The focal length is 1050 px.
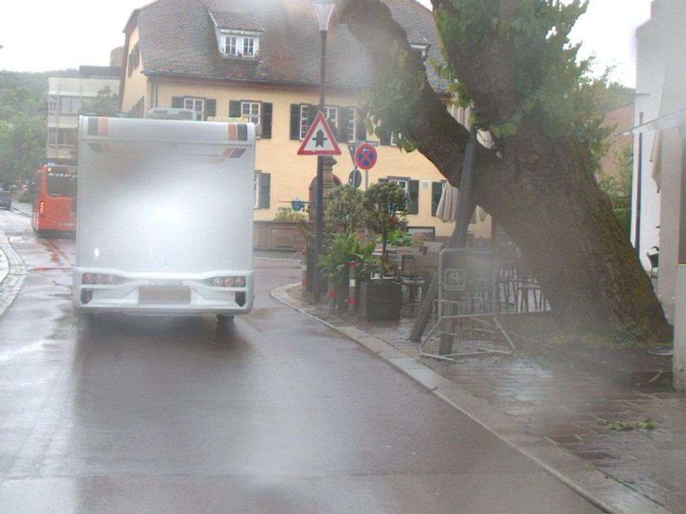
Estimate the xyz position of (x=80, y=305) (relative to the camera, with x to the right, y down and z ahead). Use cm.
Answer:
(-311, 55, 1228)

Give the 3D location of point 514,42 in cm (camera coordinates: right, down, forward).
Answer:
(169, -203, 1043)

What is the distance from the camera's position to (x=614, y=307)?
38.4 ft

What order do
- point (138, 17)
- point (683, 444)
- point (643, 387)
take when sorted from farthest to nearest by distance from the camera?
1. point (138, 17)
2. point (643, 387)
3. point (683, 444)

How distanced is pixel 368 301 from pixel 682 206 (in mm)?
6466

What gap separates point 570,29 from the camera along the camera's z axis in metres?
10.9

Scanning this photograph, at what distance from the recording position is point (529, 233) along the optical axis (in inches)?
470

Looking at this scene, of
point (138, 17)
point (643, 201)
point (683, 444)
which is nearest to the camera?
point (683, 444)

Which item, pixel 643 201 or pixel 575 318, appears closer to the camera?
pixel 575 318

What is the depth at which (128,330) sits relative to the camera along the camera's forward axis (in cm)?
1243

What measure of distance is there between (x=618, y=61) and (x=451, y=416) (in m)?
53.4

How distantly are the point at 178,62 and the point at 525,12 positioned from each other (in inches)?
1507

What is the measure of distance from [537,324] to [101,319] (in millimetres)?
5150

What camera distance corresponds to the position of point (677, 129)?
749 inches

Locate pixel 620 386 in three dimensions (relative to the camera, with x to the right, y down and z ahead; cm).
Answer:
(251, 112, 975)

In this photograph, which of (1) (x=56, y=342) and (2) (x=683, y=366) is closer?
(2) (x=683, y=366)

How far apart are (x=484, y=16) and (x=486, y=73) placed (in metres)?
1.21

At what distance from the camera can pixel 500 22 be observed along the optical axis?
33.6 feet

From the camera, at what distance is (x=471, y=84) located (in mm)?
11882

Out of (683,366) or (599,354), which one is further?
(599,354)

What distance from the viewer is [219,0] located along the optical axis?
51607 mm

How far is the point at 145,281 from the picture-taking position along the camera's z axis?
40.9 feet

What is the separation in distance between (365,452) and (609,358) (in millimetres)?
4318
